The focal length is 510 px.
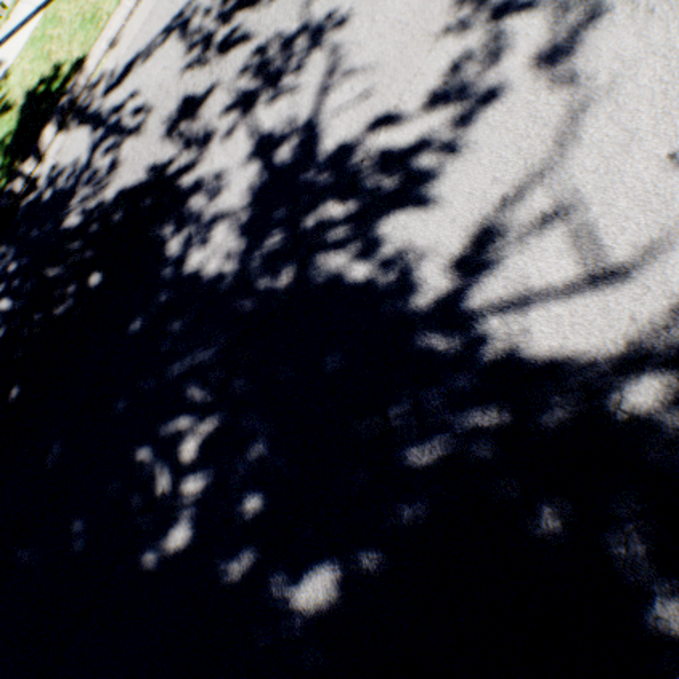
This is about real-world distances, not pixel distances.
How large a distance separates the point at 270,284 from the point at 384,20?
2.40 meters

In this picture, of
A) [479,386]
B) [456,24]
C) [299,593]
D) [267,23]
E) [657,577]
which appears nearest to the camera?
[657,577]

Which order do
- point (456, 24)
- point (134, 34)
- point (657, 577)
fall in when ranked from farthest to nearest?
point (134, 34) > point (456, 24) > point (657, 577)

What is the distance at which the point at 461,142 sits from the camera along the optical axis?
11.4 ft

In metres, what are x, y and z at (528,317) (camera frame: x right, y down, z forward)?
(1.08, -0.15, 3.06)

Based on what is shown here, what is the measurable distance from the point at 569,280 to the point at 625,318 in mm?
342

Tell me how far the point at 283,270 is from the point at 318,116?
53.7 inches

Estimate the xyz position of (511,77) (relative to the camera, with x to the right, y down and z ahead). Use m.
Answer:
(1.16, -1.80, 3.40)

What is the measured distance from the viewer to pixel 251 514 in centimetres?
359

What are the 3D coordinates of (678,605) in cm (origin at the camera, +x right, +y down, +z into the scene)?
(148, 115, 257)

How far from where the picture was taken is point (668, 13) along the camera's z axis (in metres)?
3.04

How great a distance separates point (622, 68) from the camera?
3.10m

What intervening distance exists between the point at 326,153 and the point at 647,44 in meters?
2.19

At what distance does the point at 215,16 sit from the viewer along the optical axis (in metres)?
5.04

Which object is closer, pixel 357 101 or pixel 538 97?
pixel 538 97

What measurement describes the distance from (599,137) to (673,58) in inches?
23.5

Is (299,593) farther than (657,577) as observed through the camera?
Yes

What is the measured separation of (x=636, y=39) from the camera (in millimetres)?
3095

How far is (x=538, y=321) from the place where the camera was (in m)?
3.03

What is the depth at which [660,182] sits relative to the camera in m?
2.90

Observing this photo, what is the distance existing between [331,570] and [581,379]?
1813mm

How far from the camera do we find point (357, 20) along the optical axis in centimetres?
413
